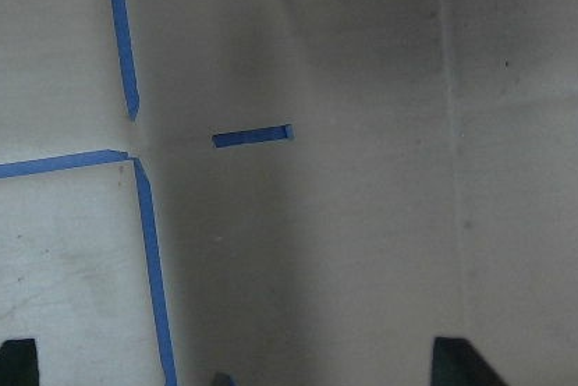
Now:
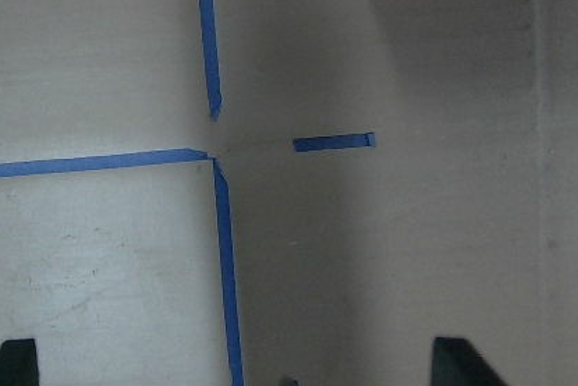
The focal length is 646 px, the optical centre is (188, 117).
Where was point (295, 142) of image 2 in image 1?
[215, 138]
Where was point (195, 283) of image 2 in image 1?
[123, 284]
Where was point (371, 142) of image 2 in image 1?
[288, 134]
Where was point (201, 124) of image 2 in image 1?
[120, 125]
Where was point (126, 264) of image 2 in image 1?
[51, 269]
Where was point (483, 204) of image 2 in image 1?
[401, 189]
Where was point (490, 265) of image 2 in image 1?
[411, 248]
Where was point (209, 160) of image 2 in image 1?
[130, 160]
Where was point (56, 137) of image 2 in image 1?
out of view
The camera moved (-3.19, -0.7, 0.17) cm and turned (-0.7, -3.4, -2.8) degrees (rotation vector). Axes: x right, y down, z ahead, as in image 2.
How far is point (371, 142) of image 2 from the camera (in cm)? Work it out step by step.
In image 1: (288, 134)
Lens distortion: small
Corrected for the turn = (288, 134) rotated by (0.7, 3.4, 2.8) degrees = (327, 132)
Disparity in x = 327 - 371 = -44 px
Pixels from centre = 327 - 188 = 139 px
Depth = (focal length * move right - pixels from centre * move ahead) / disparity = (646 * (-3.19) - 139 * 0.17) / (-44) = (-2060.74 - 23.63) / (-44) = -2084.37 / (-44) = 47.4 cm
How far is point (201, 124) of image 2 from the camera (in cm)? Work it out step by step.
In image 1: (120, 125)
Lens distortion: small
Corrected for the turn = (120, 125) rotated by (0.7, 3.4, 2.8) degrees = (158, 115)
Disparity in x = 158 - 201 = -43 px
Pixels from centre = 158 - 188 = -30 px
Depth = (focal length * move right - pixels from centre * move ahead) / disparity = (646 * (-3.19) - (-30) * 0.17) / (-43) = (-2060.74 - (-5.1)) / (-43) = -2055.64 / (-43) = 47.8 cm
